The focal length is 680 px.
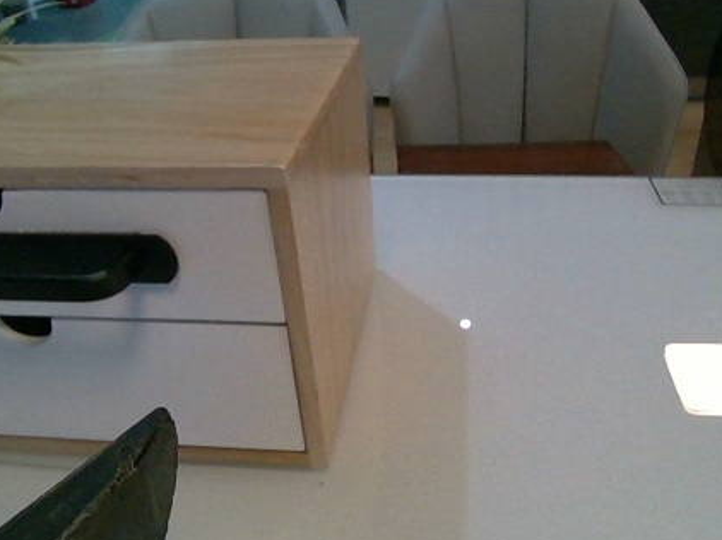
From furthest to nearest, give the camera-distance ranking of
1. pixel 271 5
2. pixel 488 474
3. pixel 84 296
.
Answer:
1. pixel 271 5
2. pixel 488 474
3. pixel 84 296

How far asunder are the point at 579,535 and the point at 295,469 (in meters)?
0.185

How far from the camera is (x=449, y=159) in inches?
45.27

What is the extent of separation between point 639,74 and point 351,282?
32.66 inches

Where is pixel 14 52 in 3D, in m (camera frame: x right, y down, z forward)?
(-0.285, -0.180, 0.579)

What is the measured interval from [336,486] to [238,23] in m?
1.041

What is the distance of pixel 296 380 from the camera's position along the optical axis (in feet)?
1.311

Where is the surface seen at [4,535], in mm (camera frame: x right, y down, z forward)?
(-38, 29, 74)

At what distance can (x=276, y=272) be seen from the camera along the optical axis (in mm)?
359

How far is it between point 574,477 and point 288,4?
3.392ft

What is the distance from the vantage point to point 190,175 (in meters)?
0.339

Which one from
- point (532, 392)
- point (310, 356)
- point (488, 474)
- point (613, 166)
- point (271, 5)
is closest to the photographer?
point (310, 356)

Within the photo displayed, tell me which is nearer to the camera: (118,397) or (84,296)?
(84,296)

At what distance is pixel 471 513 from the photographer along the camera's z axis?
41.9cm

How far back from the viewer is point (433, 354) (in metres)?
0.556

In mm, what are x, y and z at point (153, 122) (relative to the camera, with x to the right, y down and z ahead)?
(-119, -85, 399)

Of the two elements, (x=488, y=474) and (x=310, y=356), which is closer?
(x=310, y=356)

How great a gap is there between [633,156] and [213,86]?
35.16 inches

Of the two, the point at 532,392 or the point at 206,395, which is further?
the point at 532,392

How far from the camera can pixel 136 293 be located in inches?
14.88

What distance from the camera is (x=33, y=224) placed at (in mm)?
366

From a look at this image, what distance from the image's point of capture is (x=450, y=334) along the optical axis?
1.894 ft

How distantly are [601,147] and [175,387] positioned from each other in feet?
3.148
